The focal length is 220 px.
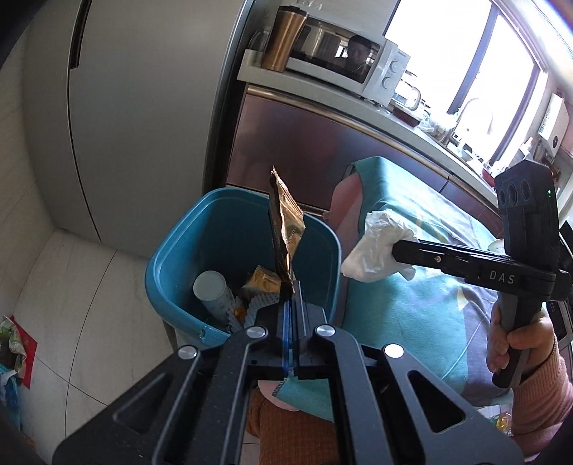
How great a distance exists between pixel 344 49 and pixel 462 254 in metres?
0.72

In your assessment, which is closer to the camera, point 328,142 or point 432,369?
point 432,369

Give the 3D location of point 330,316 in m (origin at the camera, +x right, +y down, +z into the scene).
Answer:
(0.041, 0.083, 0.202)

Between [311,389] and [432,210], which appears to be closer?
[311,389]

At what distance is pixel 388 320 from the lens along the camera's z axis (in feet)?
0.52

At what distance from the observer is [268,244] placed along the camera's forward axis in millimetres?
337

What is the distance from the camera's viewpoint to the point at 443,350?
150mm

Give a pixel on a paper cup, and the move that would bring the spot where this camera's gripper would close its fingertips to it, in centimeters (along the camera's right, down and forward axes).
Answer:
(214, 292), offset (-11.1, 5.7, 18.4)

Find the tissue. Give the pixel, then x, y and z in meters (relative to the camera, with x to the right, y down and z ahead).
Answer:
(379, 246), at (0.073, 0.012, 0.165)

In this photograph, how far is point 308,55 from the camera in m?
0.54

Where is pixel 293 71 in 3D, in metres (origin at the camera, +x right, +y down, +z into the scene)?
(0.017, -0.536, 0.596)

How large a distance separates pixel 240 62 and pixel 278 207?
0.52 meters

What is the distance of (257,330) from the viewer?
0.08 metres

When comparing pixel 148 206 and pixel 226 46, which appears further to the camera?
pixel 148 206

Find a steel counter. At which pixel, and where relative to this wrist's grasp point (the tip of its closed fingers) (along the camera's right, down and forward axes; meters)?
(335, 96), offset (0.121, -0.378, 0.346)

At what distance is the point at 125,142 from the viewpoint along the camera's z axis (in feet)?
1.46

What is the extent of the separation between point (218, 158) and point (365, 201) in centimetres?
47.1

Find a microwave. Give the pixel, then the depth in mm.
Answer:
[340, 68], 557 mm

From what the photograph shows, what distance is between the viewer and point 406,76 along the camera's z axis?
0.72 m

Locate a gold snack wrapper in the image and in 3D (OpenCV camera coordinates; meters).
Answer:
(284,229), at (-0.002, -0.001, 0.120)

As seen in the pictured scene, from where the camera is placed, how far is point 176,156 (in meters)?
0.49

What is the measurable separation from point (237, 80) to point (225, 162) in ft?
0.84

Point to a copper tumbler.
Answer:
[282, 39]
